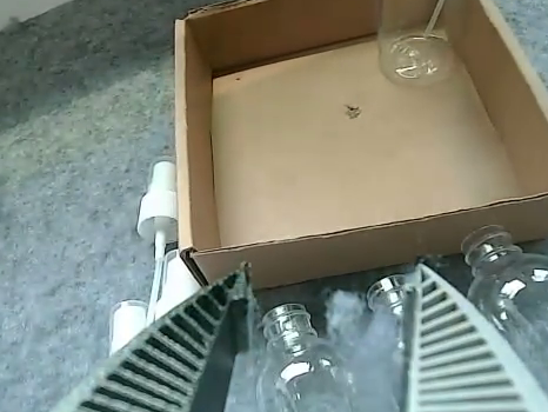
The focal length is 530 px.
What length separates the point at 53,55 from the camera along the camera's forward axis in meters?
0.36

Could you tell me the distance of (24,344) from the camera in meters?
0.24

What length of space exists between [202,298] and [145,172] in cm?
18.0

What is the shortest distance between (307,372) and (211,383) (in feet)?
0.29

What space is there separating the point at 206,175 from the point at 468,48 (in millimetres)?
147

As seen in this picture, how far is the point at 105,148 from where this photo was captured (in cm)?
30.4

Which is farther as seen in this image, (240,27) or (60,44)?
(60,44)

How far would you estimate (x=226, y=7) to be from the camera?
288 mm

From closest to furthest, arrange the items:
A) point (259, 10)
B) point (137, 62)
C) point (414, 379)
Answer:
point (414, 379) → point (259, 10) → point (137, 62)

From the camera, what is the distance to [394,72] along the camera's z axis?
0.28 m

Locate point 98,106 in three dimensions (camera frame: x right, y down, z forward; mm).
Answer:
(-108, -61, 325)

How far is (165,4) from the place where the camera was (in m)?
0.37

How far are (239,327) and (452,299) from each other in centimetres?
4.9

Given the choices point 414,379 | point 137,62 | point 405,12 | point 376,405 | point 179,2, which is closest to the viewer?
point 414,379

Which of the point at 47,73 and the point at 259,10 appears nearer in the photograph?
the point at 259,10

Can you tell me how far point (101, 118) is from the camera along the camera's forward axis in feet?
1.04

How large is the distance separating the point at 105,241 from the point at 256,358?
0.335 feet

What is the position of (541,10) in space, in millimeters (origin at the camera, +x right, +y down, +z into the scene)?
(148, -108, 297)

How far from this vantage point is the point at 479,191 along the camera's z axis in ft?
0.79

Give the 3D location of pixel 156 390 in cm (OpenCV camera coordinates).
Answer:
(-2.1, 3.2, 9.3)

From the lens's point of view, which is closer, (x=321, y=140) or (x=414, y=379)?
(x=414, y=379)

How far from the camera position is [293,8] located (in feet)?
0.95

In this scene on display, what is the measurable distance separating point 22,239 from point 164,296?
103mm
